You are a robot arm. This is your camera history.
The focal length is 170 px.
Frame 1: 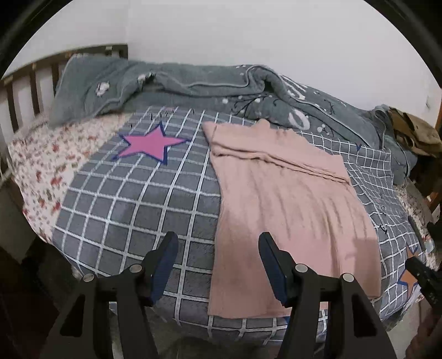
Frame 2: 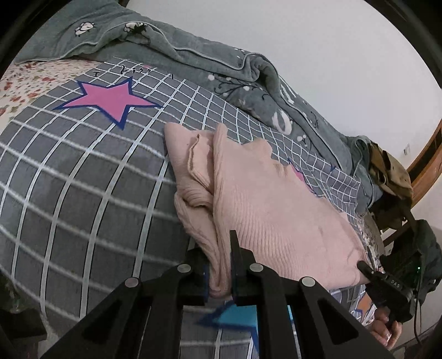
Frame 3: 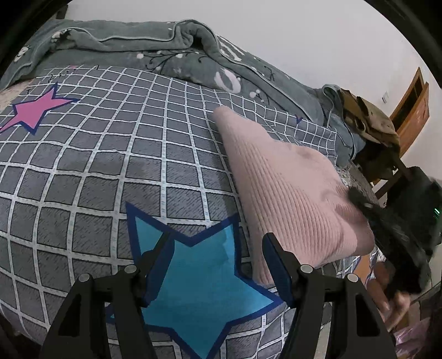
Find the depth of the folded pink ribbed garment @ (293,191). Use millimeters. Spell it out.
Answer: one hundred sixty-one millimetres
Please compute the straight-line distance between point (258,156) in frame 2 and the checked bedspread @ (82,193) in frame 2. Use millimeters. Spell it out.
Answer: two hundred fifty-eight millimetres
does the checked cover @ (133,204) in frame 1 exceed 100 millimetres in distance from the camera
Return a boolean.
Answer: true
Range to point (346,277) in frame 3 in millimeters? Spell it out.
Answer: sixty-one millimetres
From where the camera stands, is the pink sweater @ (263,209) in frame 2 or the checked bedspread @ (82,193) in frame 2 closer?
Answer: the checked bedspread
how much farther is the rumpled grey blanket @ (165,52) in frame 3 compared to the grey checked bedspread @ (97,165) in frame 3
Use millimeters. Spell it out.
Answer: one hundred ninety-three millimetres
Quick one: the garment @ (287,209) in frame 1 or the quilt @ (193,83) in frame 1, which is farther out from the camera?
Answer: the quilt
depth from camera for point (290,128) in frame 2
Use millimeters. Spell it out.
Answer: five hundred ten millimetres
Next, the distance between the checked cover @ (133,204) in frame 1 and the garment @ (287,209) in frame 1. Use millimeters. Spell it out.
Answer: two hundred thirty-one millimetres
